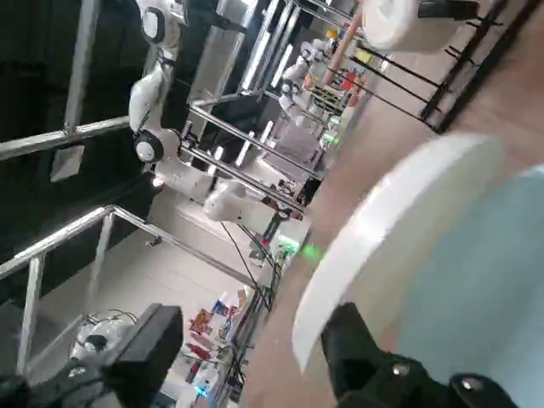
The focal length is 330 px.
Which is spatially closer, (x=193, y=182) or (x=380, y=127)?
(x=380, y=127)

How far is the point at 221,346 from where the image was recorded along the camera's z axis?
1.957 metres

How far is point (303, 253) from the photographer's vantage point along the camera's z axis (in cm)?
109.0

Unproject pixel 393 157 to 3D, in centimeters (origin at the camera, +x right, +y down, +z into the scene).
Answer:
(22.3, -9.3, 61.3)

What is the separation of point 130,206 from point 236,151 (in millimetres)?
2409

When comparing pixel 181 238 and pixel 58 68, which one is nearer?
pixel 58 68

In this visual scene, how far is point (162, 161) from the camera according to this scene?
48.10 inches

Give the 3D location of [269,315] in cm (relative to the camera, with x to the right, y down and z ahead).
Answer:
(-1.9, 37.2, 113.0)

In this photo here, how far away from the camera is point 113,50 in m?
3.432

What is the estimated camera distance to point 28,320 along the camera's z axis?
190.7 cm

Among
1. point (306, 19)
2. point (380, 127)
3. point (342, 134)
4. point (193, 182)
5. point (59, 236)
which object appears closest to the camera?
point (380, 127)

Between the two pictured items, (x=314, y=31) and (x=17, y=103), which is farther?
(x=314, y=31)

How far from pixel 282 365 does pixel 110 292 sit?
17.161 ft

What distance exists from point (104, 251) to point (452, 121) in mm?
2482

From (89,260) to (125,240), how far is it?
2.799 ft

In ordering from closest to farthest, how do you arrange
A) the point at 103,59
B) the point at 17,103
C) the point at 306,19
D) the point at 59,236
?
the point at 59,236 < the point at 17,103 < the point at 103,59 < the point at 306,19

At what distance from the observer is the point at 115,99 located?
4.030 m

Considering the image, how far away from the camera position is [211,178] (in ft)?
4.149

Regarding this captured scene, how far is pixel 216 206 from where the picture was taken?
3.811 feet

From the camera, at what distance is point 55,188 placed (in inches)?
158.87

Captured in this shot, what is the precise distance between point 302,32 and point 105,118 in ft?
11.995

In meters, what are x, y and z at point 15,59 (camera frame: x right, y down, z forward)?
(-2.097, -1.204, 2.646)

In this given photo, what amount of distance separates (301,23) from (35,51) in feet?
13.960
